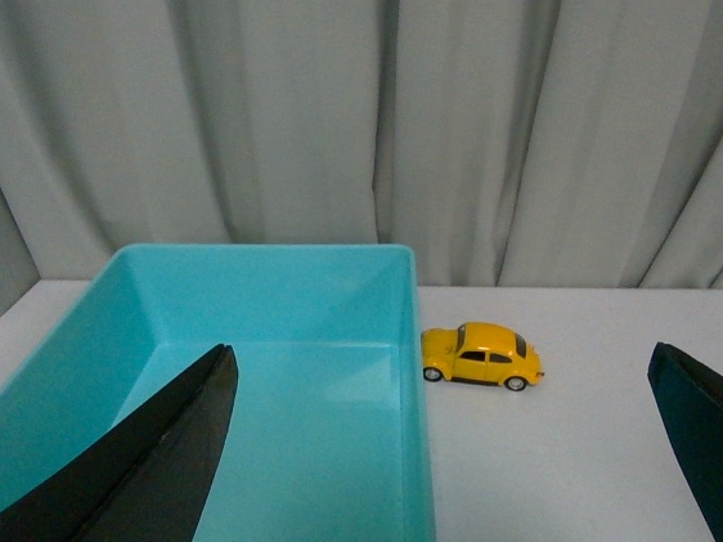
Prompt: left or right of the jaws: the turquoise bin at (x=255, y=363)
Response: left

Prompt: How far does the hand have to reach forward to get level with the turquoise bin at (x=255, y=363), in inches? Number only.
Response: 10.1

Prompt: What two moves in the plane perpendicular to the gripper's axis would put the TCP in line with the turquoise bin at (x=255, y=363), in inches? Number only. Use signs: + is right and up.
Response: (-4.9, -9.7)

